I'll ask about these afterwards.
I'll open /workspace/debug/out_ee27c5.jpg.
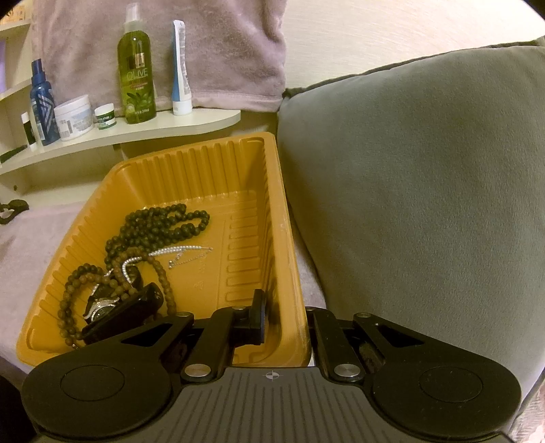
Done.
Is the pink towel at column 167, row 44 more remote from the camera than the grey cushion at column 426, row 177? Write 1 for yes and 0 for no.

1

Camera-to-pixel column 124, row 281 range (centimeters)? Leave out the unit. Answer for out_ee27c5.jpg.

18.4

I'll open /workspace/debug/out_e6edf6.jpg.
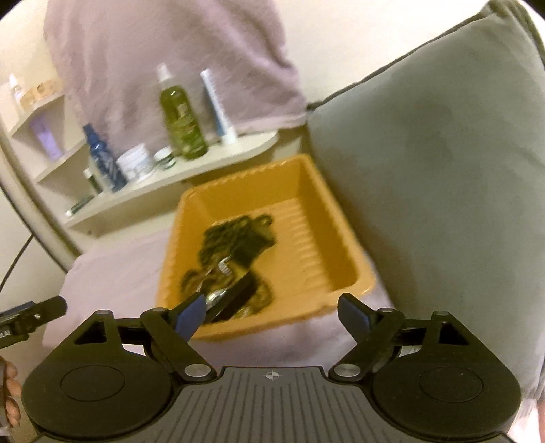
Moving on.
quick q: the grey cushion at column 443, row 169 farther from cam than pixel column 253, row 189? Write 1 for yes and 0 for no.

0

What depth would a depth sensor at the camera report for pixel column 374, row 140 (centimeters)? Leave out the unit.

23.7

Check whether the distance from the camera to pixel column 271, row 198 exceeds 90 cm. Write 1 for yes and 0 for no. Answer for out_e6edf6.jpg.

0

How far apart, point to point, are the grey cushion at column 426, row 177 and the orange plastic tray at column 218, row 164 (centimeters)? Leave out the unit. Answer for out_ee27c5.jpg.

21.9

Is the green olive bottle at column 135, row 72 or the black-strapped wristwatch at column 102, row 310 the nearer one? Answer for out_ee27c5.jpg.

black-strapped wristwatch

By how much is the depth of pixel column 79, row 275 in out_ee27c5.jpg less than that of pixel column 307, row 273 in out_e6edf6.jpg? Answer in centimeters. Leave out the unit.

13.5

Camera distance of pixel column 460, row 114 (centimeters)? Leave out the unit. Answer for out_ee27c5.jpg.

11.6

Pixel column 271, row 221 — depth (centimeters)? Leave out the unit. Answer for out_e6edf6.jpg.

37.3

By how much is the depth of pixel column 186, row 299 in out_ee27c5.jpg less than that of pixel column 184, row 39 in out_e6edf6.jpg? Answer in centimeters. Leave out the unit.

10.7

